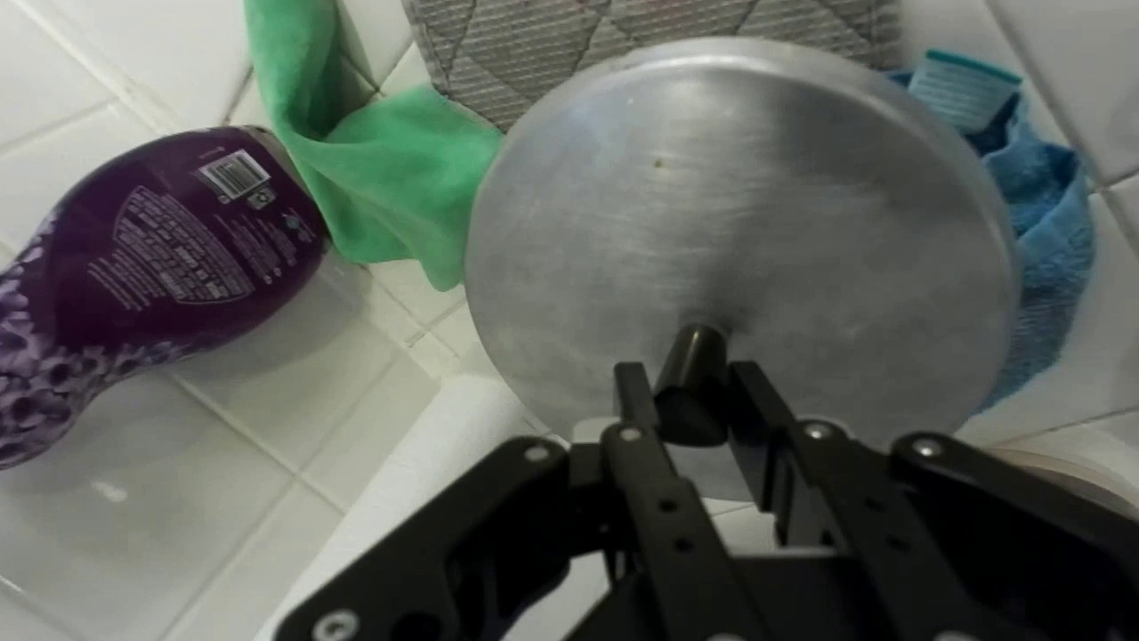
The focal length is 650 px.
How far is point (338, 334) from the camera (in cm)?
40.8
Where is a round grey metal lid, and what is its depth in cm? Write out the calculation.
Pixel: (756, 205)
Endpoints: (471, 224), (1014, 253)
Apparent span = √((1014 − 471)² + (253 − 224)²) = 544 px
Physical span ≈ 13.5 cm
Depth = focal length × physical span / apparent span = 650 × 13.5 / 544 = 16.1 cm
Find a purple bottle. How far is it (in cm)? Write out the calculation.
Pixel: (179, 232)
Endpoints: (72, 189), (172, 361)
Apparent span = √((172 − 72)² + (361 − 189)²) = 199 px
Physical span ≈ 8.5 cm
Depth = focal length × physical span / apparent span = 650 × 8.5 / 199 = 27.8 cm
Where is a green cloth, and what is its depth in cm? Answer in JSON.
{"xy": [391, 179], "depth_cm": 28.9}
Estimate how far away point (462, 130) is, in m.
0.297
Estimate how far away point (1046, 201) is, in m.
0.233
